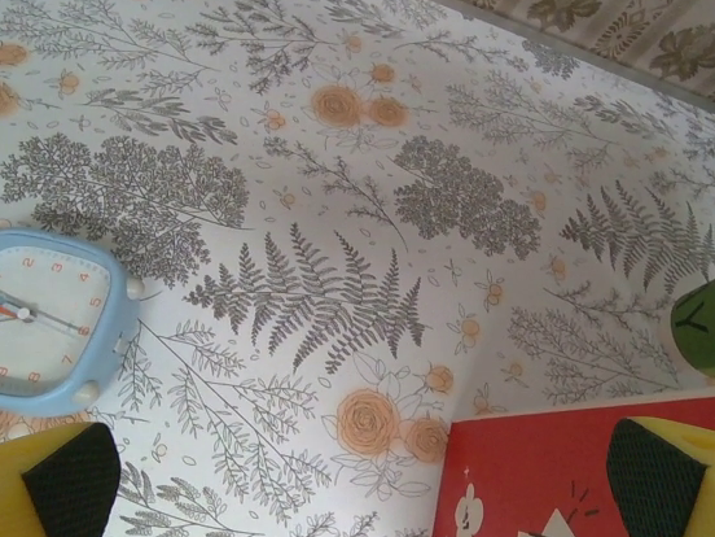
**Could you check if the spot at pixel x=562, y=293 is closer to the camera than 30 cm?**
No

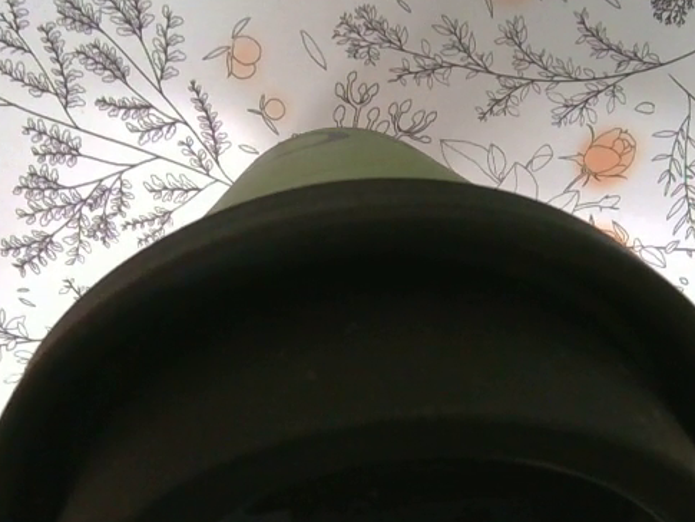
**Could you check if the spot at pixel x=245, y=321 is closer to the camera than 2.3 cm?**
No

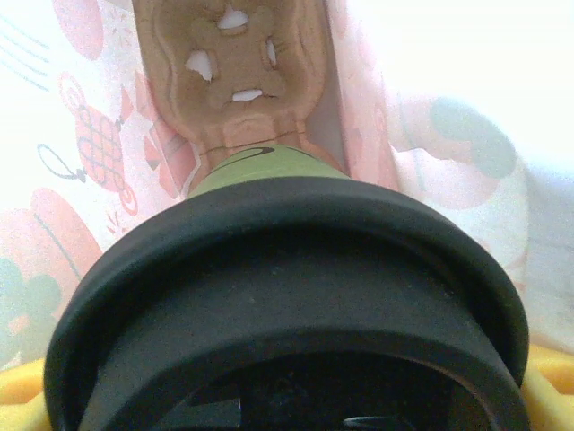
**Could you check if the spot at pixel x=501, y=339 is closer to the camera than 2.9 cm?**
No

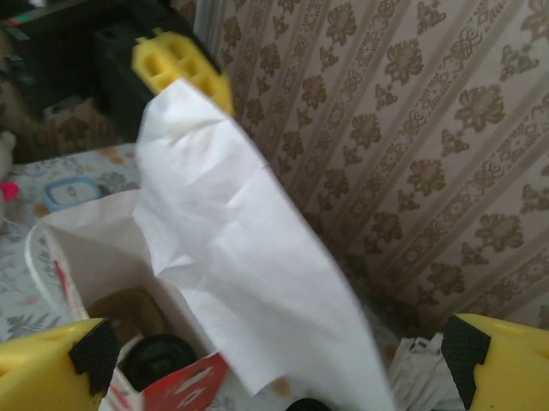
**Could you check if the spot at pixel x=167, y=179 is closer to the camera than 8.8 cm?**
No

